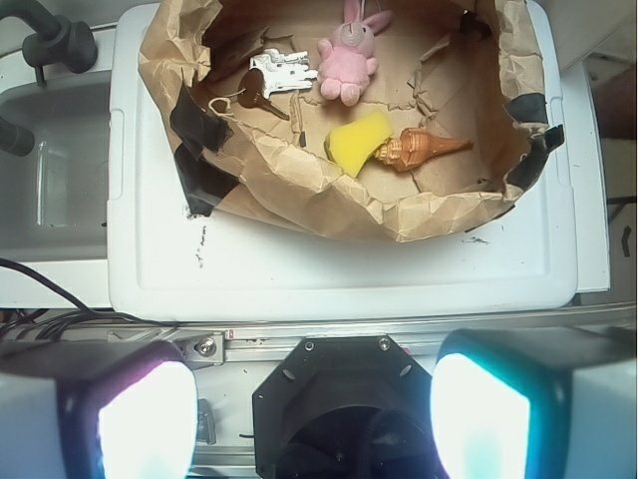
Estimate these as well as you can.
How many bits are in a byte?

Eight bits

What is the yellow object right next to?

An orange spiral shell

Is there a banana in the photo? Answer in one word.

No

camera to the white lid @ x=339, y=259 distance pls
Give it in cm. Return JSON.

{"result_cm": 27.3}

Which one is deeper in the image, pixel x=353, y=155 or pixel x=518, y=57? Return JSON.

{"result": "pixel x=353, y=155"}

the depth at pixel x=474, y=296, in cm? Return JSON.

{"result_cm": 26.9}

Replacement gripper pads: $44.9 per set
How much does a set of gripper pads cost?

A set of gripper pads costs $44.9.

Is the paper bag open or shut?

Open

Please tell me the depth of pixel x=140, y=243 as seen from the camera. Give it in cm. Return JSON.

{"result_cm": 27.9}

